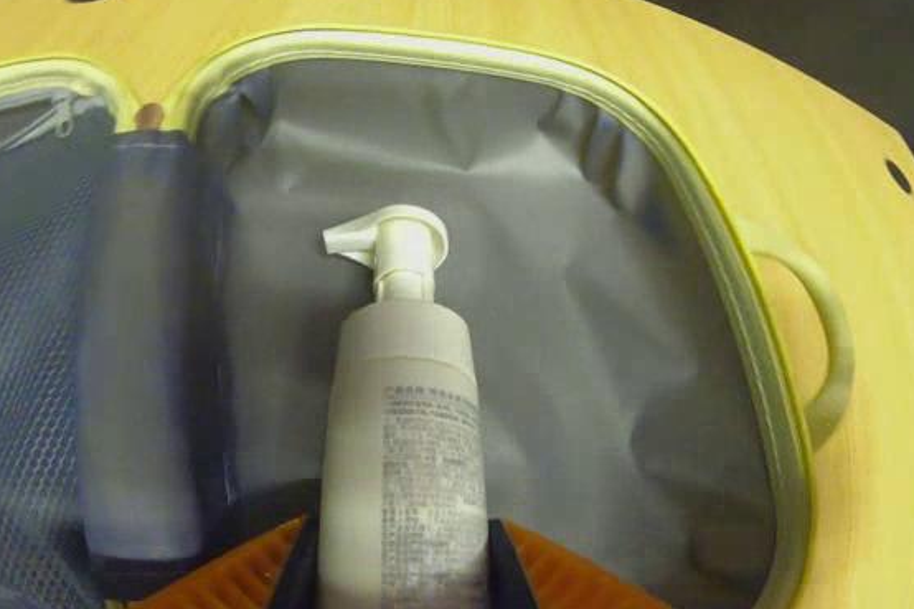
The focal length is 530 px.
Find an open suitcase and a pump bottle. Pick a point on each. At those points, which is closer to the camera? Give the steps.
Open suitcase: pixel (507, 210), depth ≈ 24.6 cm
Pump bottle: pixel (403, 487), depth ≈ 12.7 cm
Comparison: 12.7 < 24.6
Closer to the camera: pump bottle
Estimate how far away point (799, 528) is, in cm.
13.6
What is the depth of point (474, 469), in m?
0.139
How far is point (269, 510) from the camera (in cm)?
16.8
